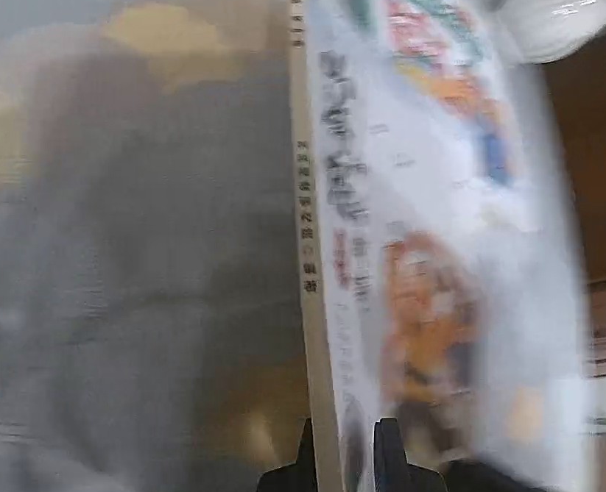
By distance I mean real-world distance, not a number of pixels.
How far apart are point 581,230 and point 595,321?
179 millimetres

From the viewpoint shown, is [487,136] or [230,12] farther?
[487,136]

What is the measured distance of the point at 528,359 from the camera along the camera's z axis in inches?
10.77

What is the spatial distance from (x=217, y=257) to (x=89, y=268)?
42 mm

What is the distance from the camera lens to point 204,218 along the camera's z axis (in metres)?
0.14

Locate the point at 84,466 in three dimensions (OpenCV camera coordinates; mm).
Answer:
(-59, 54, 98)

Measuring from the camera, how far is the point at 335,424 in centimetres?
8.9

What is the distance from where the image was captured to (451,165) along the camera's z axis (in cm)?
23.4

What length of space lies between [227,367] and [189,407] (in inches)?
0.71

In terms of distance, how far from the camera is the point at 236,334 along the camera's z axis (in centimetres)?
13.9

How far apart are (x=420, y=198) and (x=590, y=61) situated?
0.49 m

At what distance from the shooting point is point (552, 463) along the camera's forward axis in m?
0.28

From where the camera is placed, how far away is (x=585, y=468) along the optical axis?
328 millimetres

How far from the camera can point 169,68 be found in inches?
5.84

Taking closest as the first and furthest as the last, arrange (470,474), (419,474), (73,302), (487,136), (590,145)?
1. (419,474)
2. (73,302)
3. (470,474)
4. (487,136)
5. (590,145)

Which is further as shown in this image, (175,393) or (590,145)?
(590,145)

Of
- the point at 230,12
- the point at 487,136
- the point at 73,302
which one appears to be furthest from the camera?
the point at 487,136

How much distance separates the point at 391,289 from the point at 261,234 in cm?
5.4

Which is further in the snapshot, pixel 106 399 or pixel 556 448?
pixel 556 448

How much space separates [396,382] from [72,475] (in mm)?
117

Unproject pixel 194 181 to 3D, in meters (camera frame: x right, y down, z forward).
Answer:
(-0.035, -0.022, 0.144)

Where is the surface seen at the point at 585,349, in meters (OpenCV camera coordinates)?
(0.288, 0.098, 0.388)

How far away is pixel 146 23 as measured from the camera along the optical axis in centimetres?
14.6
